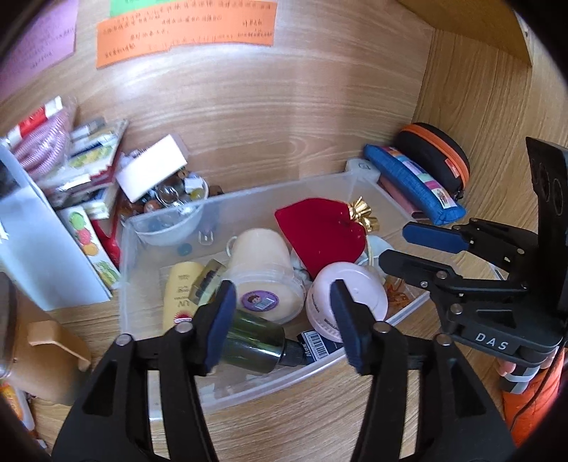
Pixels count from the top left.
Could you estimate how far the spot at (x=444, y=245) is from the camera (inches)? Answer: 5.5 inches.
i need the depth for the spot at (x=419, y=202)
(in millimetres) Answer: 281 millimetres.
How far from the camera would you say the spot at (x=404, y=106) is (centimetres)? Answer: 33.0 centimetres.
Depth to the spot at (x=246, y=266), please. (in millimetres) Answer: 146 millimetres.
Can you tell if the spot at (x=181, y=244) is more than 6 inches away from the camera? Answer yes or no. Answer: Yes.
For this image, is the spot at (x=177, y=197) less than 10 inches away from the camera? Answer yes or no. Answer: Yes.
